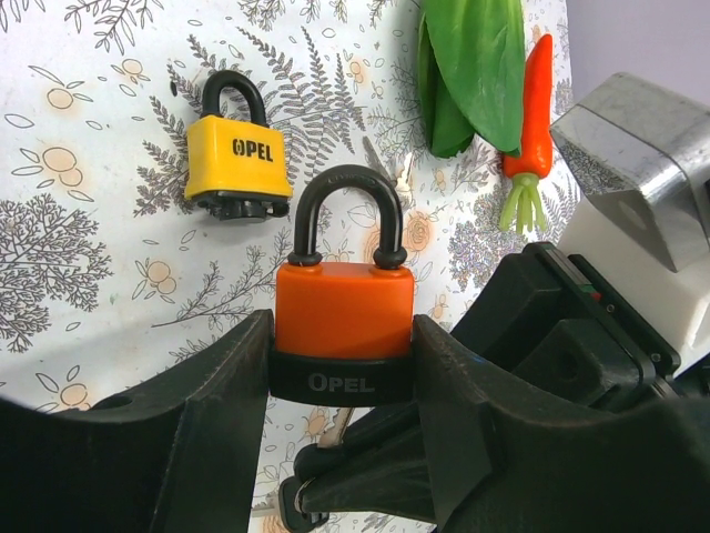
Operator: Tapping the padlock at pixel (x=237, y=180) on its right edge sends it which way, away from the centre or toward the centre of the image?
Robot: away from the centre
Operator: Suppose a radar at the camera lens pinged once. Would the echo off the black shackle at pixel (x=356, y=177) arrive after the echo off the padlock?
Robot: no
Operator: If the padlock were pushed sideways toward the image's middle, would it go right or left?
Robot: right
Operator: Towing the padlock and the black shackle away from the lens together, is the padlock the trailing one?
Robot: no
